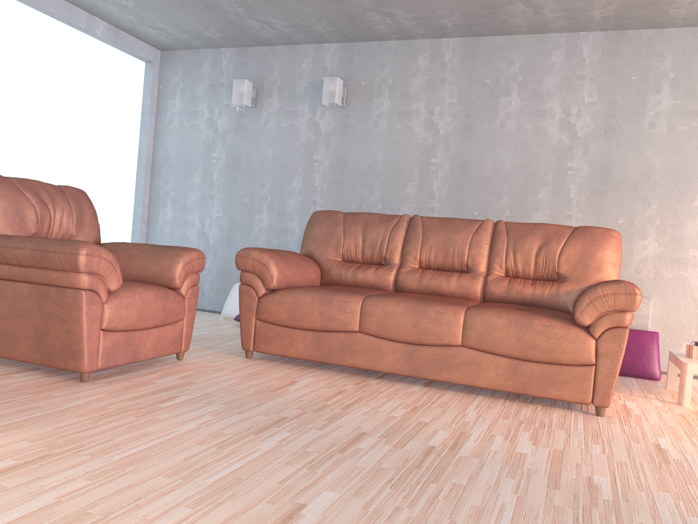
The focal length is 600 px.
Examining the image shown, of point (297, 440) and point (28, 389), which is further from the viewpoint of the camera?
point (28, 389)

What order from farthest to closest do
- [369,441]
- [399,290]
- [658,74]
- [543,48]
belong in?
[543,48]
[658,74]
[399,290]
[369,441]

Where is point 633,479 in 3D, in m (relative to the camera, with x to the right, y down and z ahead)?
(0.96, 0.73, 2.03)

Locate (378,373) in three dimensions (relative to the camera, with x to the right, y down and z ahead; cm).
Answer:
(17, 64, 346)

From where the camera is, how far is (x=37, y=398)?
93.4 inches

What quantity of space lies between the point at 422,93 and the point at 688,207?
2.17 m

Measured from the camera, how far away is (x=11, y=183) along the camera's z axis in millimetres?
3063

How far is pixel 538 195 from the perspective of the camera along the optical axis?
15.2 feet

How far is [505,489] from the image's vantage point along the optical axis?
1.84 m

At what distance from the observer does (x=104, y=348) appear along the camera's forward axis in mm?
2740

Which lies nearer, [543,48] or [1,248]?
[1,248]

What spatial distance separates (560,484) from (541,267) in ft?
6.25

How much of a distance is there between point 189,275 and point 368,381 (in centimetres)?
113

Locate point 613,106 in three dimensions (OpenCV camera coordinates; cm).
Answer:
(195, -114, 446)

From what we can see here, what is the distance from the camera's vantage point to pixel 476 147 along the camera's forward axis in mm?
4807

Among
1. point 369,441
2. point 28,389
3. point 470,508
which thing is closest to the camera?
point 470,508

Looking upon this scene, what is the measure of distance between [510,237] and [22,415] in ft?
9.12

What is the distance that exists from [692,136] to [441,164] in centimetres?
180

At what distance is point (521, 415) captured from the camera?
277cm

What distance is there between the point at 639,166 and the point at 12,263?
13.3ft

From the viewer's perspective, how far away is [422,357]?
3159mm

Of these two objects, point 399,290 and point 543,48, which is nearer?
point 399,290

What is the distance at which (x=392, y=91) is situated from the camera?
16.6 ft
